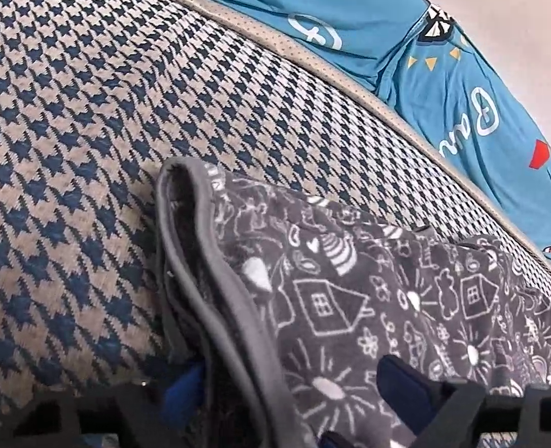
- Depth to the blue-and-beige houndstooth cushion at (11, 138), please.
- Looks like 18.3 cm.
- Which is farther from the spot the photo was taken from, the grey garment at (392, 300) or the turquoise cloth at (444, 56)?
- The turquoise cloth lies farther out.
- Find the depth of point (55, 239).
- Looks like 16.9 cm.
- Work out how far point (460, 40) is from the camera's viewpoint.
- 47.0 cm from the camera.
